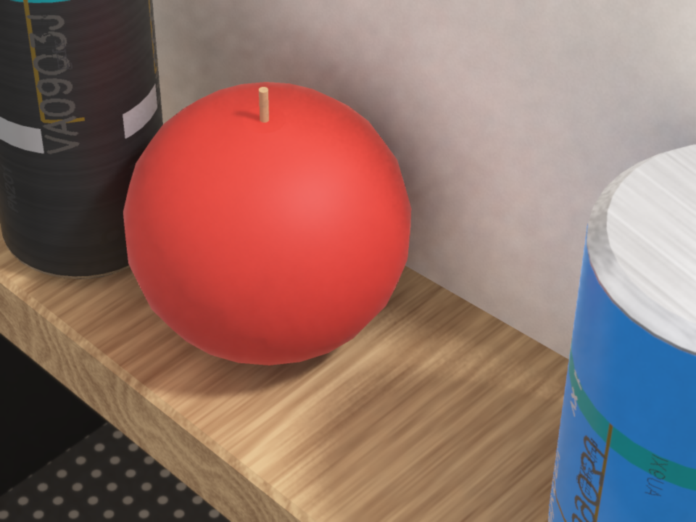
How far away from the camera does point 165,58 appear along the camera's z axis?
1.847 ft

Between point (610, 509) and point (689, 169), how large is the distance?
83 millimetres

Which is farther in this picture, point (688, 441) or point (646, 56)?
point (646, 56)

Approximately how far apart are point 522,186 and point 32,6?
0.142m

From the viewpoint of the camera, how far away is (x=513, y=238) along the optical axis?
49.4 centimetres

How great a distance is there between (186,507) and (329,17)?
787 mm

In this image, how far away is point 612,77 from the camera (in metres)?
0.435

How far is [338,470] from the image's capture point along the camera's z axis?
47.5 centimetres

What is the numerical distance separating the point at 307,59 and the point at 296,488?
0.425 feet

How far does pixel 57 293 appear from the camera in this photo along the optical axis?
1.725 feet

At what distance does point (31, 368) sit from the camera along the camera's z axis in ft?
3.924

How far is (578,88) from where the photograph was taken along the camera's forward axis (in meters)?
0.445

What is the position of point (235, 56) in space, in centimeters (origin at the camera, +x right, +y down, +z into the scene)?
(-3.5, -6.4, 53.7)

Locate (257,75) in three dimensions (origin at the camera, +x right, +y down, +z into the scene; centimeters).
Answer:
(-2.8, -5.8, 53.5)

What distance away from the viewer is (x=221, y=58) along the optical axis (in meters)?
0.542

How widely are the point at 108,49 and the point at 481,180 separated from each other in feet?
0.364

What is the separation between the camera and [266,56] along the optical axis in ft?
1.727

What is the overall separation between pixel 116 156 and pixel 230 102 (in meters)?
0.043

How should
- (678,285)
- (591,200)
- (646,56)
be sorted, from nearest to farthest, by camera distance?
(678,285) → (646,56) → (591,200)

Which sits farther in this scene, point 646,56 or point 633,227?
point 646,56

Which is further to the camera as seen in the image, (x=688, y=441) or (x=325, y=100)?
(x=325, y=100)

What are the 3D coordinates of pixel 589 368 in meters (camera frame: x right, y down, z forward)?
(0.056, 0.025, 0.395)

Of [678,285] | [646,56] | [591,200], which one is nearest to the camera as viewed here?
[678,285]
